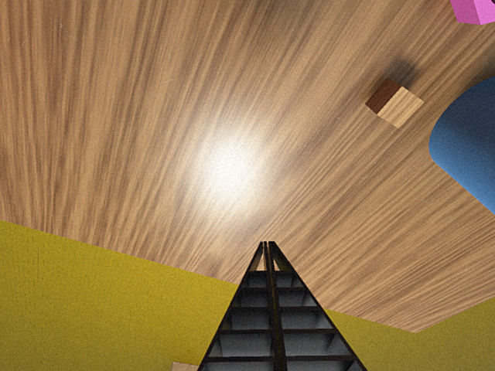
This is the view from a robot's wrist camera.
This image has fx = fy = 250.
Give me the range from the camera to the cube.
a: 122 mm
b: 172 mm
c: 339 mm
d: 241 mm
b: 172 mm
Is the cube rightward of where the gripper currently is?
a: Yes
b: No
a: Yes
how much to nudge the hand left or right for the surface at column 106, row 104
a: 120 mm left
b: 120 mm right
a: 120 mm left
Is the surface at column 171, row 124 positioned less than 80 mm from the arm's fingertips?
a: Yes
b: No
b: No
what's the side-to-side gap from the fingers to the surface at column 466, row 4
a: 119 mm left
b: 119 mm right
b: 119 mm right
